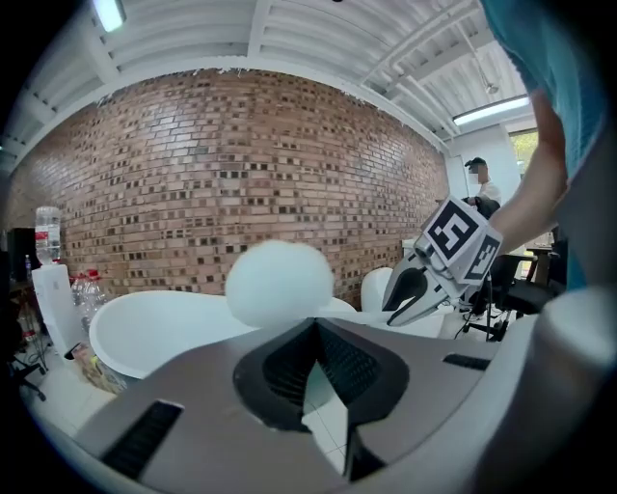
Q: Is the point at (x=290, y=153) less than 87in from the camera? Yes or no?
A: Yes.
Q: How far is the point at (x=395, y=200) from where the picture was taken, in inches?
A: 56.7in.
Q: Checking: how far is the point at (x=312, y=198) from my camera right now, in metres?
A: 1.075m.
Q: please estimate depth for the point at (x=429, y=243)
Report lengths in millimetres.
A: 159mm.
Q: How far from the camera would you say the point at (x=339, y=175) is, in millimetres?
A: 1151mm.
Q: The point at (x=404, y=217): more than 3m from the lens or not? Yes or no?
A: No.
